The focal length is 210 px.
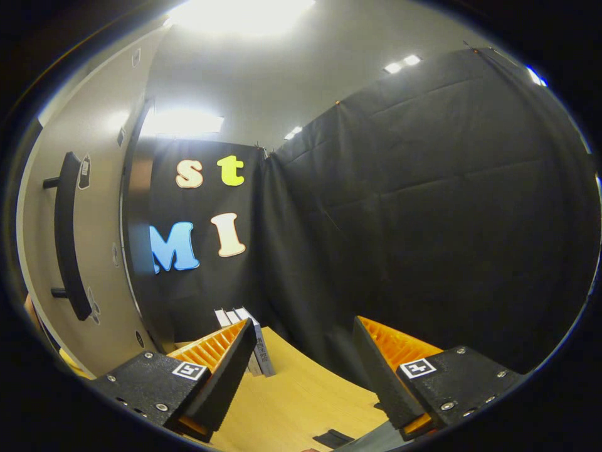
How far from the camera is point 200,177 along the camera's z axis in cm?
113.8

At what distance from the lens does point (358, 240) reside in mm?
780

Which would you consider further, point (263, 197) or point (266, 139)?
point (266, 139)

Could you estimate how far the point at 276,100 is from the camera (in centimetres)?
211.9

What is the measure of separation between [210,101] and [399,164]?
98.93 inches

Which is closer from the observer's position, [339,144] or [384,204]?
[384,204]

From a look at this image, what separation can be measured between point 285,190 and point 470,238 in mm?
1013

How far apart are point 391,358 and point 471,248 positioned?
1.857 feet

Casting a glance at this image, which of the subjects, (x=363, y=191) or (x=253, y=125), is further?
(x=253, y=125)

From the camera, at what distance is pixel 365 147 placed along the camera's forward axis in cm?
72.2

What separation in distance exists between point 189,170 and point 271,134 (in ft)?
7.266

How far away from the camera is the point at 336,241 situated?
0.876m

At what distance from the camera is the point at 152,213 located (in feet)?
2.937

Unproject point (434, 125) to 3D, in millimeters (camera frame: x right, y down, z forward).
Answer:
(437, -379, 478)

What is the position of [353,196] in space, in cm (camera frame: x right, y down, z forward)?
(21.6, -13.6, 78.9)

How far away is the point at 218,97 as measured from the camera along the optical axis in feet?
6.126

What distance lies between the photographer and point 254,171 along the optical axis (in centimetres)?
138.4
